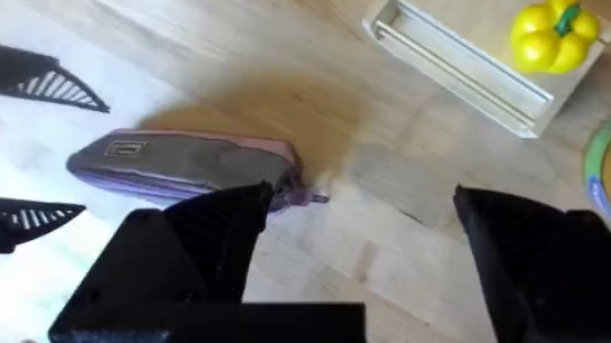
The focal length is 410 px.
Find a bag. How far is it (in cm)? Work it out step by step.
Pixel: (165, 166)
Opposite edges: (69, 161), (300, 175)
Apparent span = sqrt((300 - 69)**2 + (175 - 161)**2) = 231 px
True span ~ 22.3 cm
Distance from the camera = focal length * true span / apparent span = 410 * 22.3 / 231 = 39.6 cm
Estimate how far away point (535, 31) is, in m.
0.320
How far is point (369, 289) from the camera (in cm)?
44.4
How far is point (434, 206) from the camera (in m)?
0.424
